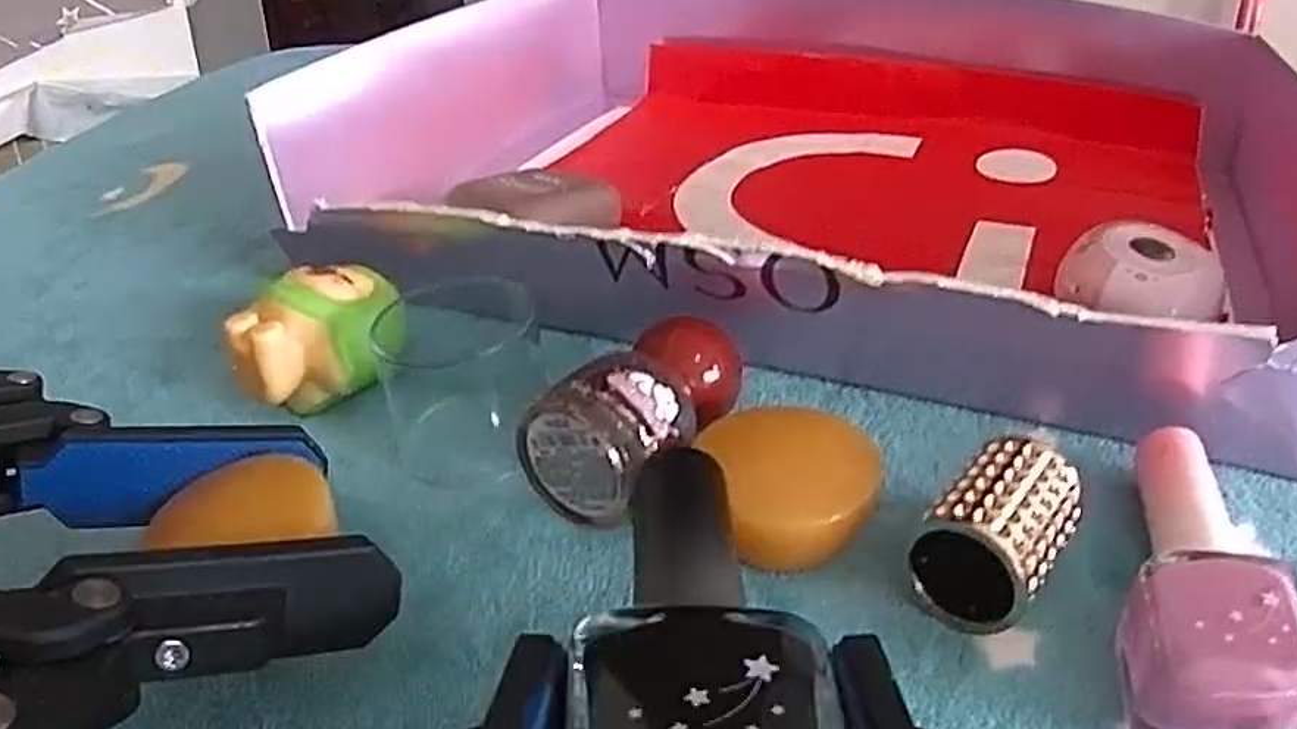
Q: How much does the studded gold cylinder measure along its longest side? Report lengths in mm. Leave out the unit.
A: 37
Q: farther from camera: the studded gold cylinder or the box?
A: box
Q: The box at pixel x=368, y=131 is how far from the studded gold cylinder at pixel x=988, y=543? Report lengths in mm. Leave out the unit.
A: 252
